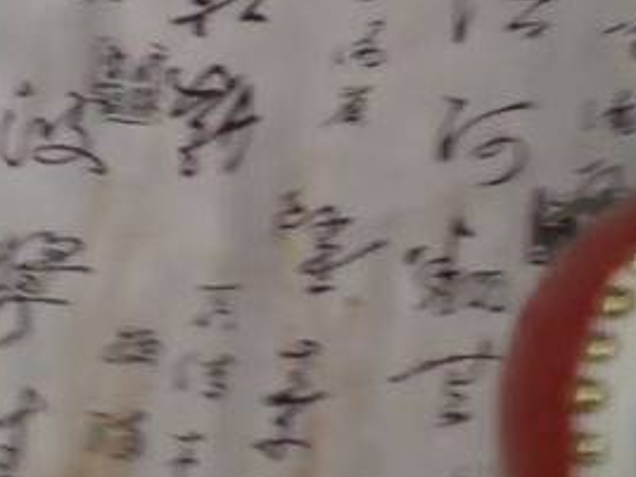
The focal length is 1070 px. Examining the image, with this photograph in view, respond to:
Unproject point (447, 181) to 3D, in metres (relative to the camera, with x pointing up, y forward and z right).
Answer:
(0.020, 0.385, 0.046)

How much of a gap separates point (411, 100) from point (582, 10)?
71mm

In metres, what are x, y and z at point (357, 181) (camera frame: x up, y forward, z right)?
(0.020, 0.385, 0.014)

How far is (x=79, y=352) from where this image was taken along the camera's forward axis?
0.38 meters

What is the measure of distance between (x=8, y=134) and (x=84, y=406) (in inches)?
3.96

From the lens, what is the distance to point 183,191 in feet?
1.25

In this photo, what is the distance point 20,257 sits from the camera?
37.9 centimetres

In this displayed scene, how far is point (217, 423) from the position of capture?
37.3 cm

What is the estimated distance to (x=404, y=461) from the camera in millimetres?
374

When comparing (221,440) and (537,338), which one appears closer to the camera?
(537,338)

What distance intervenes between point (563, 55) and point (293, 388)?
0.15m

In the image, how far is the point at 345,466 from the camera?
0.37 meters

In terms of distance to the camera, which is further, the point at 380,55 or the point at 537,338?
the point at 380,55

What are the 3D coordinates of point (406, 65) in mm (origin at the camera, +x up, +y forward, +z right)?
(63, 390, 32)

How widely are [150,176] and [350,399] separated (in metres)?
0.11

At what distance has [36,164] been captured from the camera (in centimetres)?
38.2

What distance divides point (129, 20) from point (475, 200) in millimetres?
142

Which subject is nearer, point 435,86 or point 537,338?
point 537,338

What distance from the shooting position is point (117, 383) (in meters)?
0.37

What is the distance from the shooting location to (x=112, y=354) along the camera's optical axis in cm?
37.5

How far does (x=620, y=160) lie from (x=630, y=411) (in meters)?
0.14
